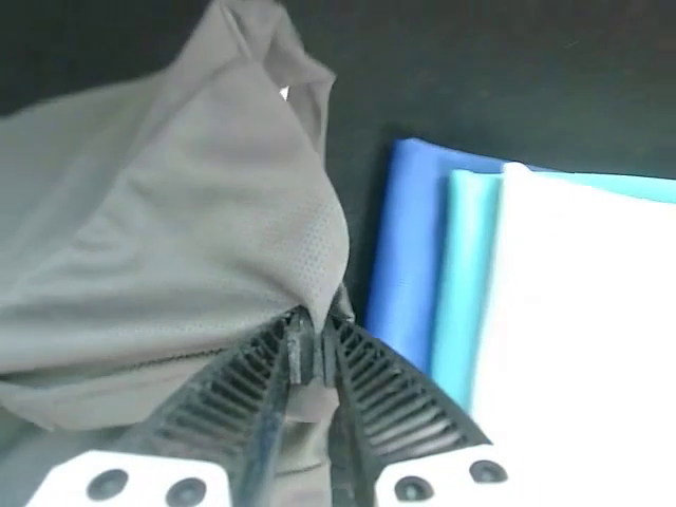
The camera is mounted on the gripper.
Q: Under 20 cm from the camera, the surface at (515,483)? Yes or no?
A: yes
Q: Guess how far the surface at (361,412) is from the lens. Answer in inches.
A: The surface at (361,412) sits about 3.4 in away.
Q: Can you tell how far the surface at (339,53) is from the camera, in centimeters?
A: Its depth is about 22.1 cm.
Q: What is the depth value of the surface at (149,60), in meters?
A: Around 0.216 m.
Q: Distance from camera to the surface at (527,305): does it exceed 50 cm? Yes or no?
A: no
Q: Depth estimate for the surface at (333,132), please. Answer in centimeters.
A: 22.3 cm from the camera.
